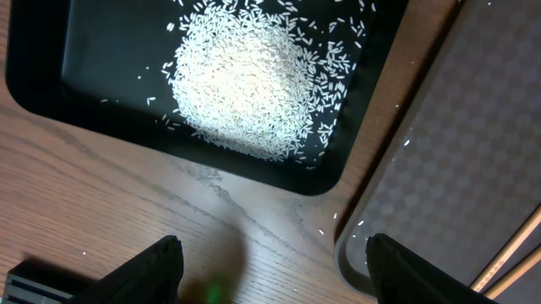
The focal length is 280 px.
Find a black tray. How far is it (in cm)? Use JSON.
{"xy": [84, 76], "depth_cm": 24.4}
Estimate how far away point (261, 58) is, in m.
0.236
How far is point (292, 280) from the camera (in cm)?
29.3
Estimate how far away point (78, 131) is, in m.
0.260
